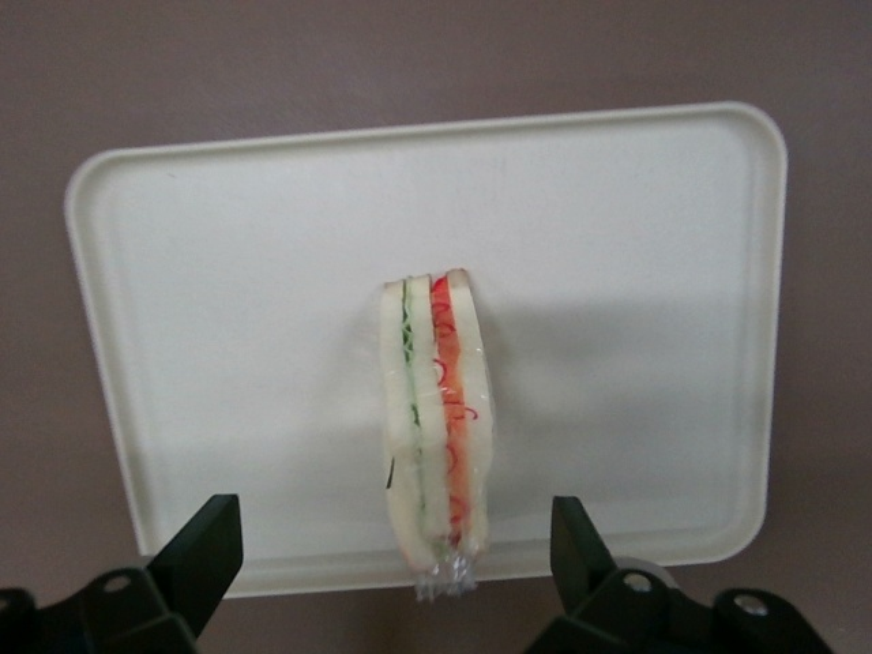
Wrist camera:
From the jaws, how far left or right is the tray at (616, 235) (cm)? 11.0 to the right
wrist camera: gripper needs up or down to point at the tray at (616, 235)? up
How far off is the tray at (616, 235) from whoever took this picture (cm)? Just the number. 29.1
